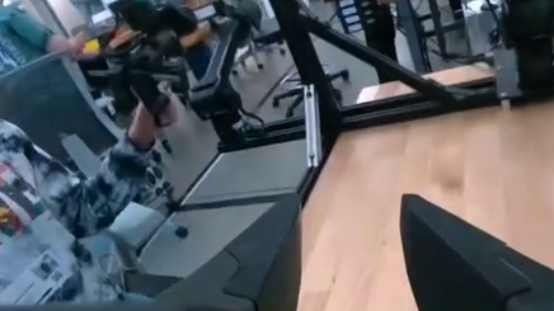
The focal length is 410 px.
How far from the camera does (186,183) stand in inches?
115.63

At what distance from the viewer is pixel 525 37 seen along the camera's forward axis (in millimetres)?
553

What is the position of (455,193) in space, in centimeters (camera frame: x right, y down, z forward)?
(23.0, 4.9, 50.8)

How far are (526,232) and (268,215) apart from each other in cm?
42.2

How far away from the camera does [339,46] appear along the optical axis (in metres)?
0.688

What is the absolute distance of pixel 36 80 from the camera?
197.9 centimetres

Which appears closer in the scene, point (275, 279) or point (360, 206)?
point (275, 279)

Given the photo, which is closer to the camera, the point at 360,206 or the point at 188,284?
the point at 188,284

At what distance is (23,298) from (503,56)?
35.93 inches

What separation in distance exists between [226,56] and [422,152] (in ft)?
1.605

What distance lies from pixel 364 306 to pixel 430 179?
0.218 m

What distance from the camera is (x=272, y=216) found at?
3.54 inches

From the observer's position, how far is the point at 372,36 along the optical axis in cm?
202.0

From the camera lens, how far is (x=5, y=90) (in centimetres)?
192.0

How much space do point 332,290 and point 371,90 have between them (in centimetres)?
54.0

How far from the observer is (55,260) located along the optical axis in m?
0.756

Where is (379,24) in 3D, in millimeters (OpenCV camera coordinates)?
(513, -654, 1997)

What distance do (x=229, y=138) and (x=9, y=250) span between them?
1.418 feet

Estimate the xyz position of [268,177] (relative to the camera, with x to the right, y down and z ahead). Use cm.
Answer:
(-1.3, 4.0, 78.5)

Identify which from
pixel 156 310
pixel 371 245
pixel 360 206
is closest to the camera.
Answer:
pixel 156 310

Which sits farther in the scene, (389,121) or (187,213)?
(187,213)

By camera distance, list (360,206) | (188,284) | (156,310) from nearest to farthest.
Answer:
(156,310) → (188,284) → (360,206)

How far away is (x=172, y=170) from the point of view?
3194 millimetres
